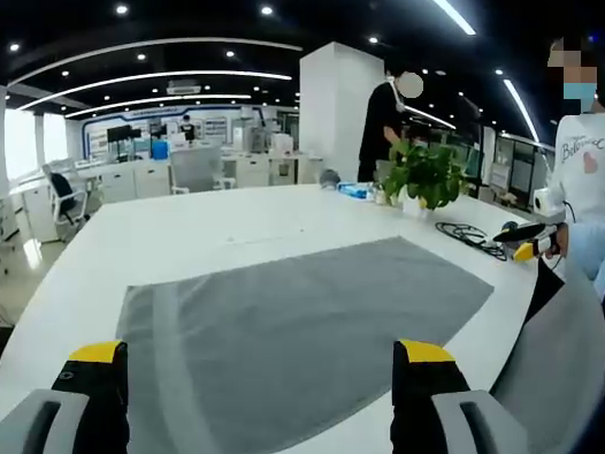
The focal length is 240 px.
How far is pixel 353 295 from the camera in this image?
0.41m

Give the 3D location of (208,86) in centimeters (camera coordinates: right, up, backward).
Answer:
(-225.1, 357.1, -512.4)

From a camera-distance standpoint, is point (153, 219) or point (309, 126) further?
point (309, 126)

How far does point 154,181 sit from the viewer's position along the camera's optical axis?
2.29m

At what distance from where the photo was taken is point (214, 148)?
2441mm

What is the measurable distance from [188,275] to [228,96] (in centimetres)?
623.5

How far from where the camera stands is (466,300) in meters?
0.40

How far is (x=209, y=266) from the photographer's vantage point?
0.47 metres

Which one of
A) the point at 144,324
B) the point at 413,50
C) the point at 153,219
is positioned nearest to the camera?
the point at 144,324

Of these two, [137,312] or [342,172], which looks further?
[342,172]

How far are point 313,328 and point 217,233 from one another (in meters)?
0.41

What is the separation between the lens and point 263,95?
18.025 feet

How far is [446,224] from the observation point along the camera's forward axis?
86.0 centimetres

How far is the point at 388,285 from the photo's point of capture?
1.482 feet

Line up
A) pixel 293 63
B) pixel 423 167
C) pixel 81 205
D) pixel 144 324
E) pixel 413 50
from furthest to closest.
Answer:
pixel 293 63, pixel 413 50, pixel 81 205, pixel 423 167, pixel 144 324

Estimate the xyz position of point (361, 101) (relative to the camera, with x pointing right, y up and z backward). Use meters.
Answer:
(0.902, 1.804, -3.165)

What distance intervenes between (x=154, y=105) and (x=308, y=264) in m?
6.72

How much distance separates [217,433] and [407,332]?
29.5cm

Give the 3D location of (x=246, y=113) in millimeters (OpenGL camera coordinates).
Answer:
(-1322, 2838, -5528)

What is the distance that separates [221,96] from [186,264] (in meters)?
6.21

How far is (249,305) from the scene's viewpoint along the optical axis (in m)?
0.37

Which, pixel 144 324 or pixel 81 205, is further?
pixel 81 205

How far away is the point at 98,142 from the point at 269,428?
291.14 inches
